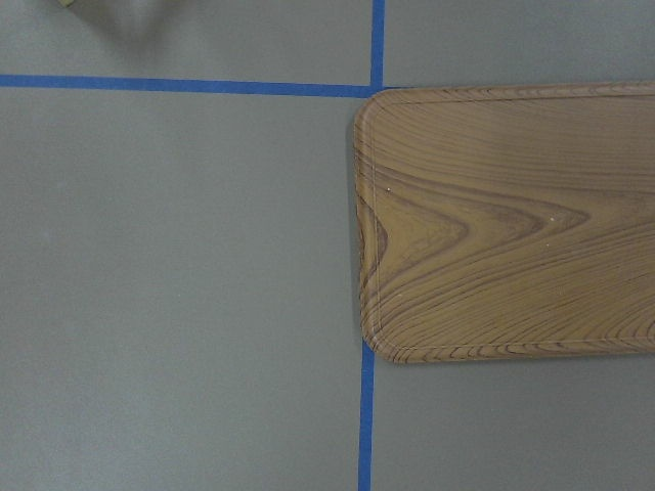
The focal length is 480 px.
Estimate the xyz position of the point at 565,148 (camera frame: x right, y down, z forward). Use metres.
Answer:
(0.188, -0.079, 0.376)

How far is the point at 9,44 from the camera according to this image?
0.385 metres

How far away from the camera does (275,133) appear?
38.6 centimetres

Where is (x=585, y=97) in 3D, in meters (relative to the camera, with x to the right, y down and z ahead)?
(0.205, -0.120, 0.377)

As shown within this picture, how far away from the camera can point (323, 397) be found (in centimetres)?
38.2

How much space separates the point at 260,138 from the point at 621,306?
1.038ft

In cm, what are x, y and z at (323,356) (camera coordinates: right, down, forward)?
(-0.3, 8.7, 38.2)

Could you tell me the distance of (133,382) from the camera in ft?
1.250

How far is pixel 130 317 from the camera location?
0.382m

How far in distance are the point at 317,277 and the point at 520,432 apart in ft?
0.672

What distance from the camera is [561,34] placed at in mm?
389

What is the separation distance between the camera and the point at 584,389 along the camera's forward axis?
0.383 metres

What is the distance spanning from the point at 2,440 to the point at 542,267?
45.2 centimetres

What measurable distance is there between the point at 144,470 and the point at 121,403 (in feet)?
0.185

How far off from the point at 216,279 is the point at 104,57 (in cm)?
20.2

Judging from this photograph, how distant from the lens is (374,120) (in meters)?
0.375

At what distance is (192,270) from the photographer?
38.3 cm

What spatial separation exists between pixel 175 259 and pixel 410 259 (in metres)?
0.188
